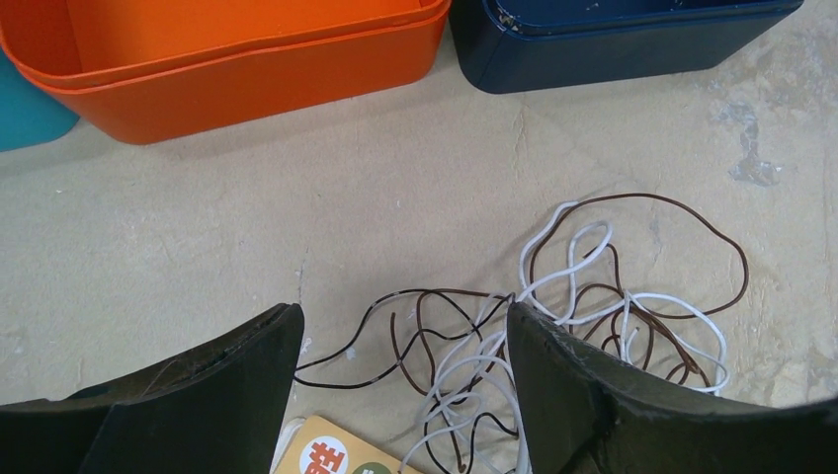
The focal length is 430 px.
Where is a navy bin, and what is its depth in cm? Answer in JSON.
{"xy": [534, 43], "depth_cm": 20.1}
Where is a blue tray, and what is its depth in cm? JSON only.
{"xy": [36, 118], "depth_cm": 19.4}
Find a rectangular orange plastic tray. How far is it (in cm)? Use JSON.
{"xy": [248, 84], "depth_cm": 19.6}
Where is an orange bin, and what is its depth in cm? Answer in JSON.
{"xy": [167, 68], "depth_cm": 17.1}
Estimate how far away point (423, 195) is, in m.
0.233
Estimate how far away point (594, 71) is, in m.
0.242
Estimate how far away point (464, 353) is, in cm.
22.2
